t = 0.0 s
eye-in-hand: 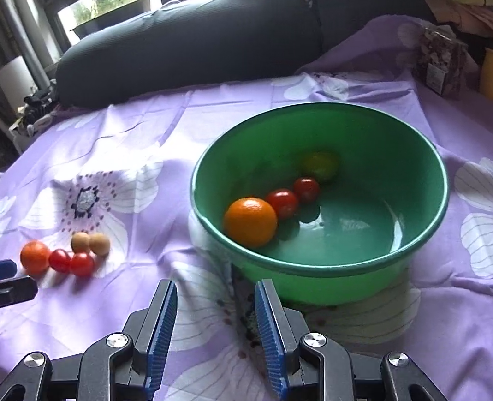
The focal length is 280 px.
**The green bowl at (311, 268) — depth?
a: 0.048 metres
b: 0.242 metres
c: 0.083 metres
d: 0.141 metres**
d

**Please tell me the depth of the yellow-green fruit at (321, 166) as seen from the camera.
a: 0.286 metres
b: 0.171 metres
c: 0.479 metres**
a

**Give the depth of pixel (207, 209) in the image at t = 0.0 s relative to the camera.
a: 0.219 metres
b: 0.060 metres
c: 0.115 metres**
a

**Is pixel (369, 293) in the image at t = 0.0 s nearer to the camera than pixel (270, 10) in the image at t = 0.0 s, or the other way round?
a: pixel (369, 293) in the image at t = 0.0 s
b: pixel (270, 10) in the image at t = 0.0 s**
a

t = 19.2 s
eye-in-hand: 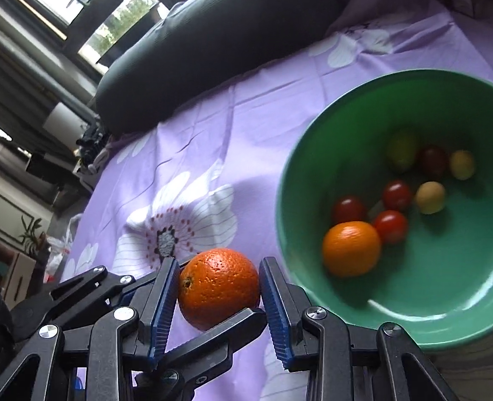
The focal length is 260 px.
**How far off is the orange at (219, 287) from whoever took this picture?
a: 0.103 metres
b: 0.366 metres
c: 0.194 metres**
a

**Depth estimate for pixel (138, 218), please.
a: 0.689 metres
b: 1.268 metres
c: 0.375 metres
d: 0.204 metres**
c

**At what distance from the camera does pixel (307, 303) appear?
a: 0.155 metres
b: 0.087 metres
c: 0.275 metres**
b

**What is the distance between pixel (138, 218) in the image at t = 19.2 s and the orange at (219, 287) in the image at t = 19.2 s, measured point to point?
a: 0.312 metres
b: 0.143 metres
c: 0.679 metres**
a

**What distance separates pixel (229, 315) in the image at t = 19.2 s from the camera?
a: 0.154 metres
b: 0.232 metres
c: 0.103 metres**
c

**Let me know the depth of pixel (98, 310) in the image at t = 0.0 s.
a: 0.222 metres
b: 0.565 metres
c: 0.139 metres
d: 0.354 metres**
a

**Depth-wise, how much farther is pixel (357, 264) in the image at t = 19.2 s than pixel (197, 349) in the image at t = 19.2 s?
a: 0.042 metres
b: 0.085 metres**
b

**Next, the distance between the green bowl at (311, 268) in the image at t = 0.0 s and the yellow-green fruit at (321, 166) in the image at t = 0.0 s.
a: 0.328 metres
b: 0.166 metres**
b

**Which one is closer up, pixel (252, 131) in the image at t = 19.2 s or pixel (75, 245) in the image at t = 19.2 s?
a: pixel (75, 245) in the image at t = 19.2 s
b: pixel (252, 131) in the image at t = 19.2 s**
b

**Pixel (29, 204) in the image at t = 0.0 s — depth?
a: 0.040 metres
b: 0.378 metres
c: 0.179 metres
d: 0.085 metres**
b

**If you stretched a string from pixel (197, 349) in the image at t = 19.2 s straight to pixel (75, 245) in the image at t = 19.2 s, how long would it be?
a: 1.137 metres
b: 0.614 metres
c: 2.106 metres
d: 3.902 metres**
b

